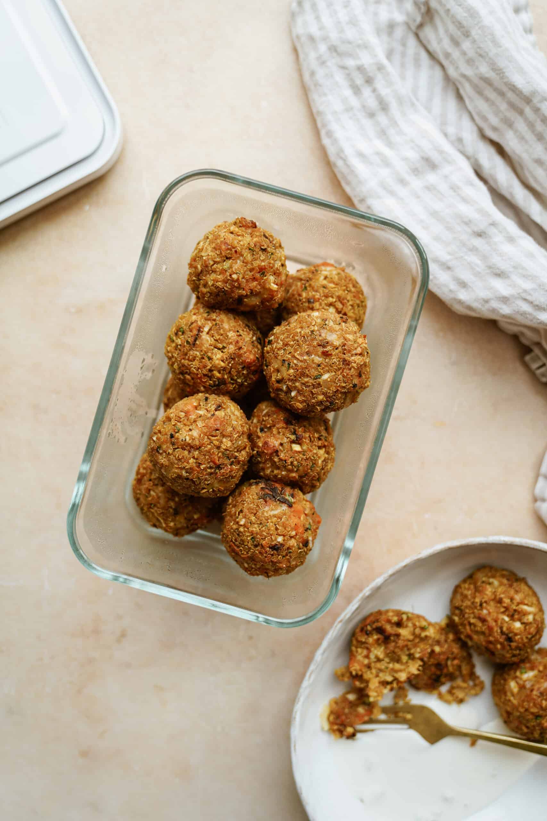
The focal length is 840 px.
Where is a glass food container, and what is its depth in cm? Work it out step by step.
Position in the image: (146, 380)
Edge pixels: (172, 597), (307, 196)
Size in the image = √((307 - 172)² + (597 - 196)²) = 423 px
Actual size ≈ 20.6 cm
Distance = focal length · actual size / size in the image = 840 · 20.6 / 423 = 40.9 cm
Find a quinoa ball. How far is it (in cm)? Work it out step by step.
Position in the image: (317, 363)
Edge pixels: (264, 368), (369, 357)
Size in the image = √((369 - 264)² + (368 - 357)²) = 106 px
Actual size ≈ 4.5 cm
Distance = focal length · actual size / size in the image = 840 · 4.5 / 106 = 35.7 cm
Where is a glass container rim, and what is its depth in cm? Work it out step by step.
Position in the image: (116, 365)
Edge pixels: (188, 602), (296, 191)
Size in the image = √((296 - 188)² + (602 - 191)²) = 425 px
Actual size ≈ 19.9 cm
Distance = focal length · actual size / size in the image = 840 · 19.9 / 425 = 39.3 cm
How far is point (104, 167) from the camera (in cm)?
45.3
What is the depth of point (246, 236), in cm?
36.7
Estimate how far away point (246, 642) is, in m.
0.460
